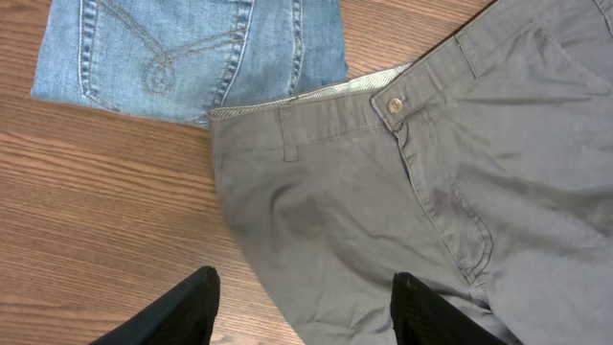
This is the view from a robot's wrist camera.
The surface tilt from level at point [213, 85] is 17°.
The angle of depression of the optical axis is 84°.
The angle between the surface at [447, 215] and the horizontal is 3°.
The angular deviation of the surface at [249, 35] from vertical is 79°.
